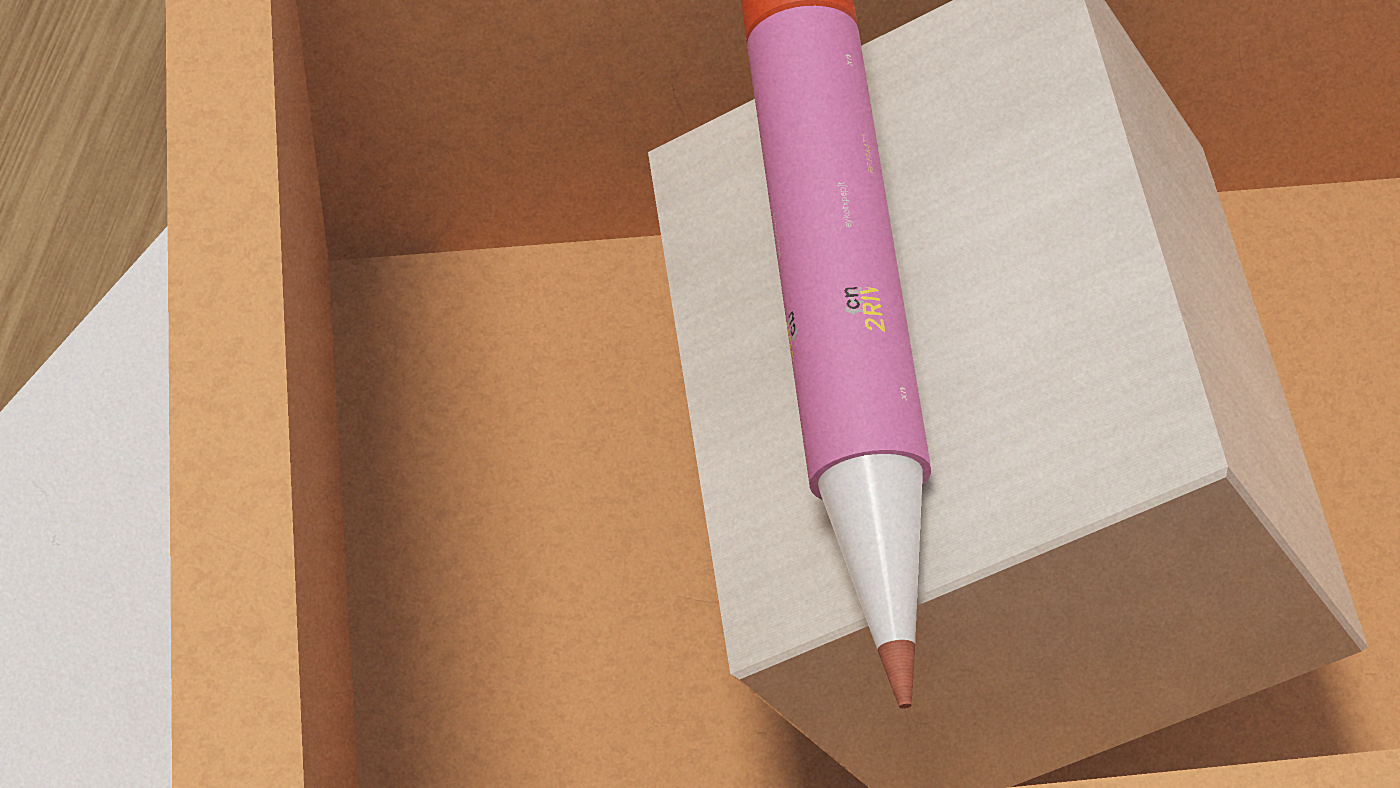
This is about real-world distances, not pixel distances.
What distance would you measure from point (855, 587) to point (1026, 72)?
8.3cm

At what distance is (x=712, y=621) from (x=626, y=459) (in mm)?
33

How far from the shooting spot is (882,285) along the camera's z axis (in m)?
0.348

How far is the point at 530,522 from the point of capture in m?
0.417

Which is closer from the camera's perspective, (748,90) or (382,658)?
(382,658)

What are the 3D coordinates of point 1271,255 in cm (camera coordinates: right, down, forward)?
(9.7, -2.4, 45.5)

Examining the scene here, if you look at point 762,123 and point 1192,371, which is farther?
point 762,123

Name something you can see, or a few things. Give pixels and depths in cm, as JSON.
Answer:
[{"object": "marker", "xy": [843, 306], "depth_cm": 34.4}]

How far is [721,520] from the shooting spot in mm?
361

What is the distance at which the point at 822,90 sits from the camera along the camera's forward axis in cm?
36.0

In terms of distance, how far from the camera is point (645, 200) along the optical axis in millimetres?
447

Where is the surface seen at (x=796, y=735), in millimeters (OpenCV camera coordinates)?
(14, 50, 394)

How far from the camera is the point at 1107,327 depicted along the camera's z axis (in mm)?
344

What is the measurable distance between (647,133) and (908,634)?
0.131 metres

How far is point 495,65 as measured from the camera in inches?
16.43

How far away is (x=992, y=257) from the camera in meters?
0.359

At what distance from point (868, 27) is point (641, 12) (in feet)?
0.120

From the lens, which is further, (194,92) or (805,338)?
(805,338)
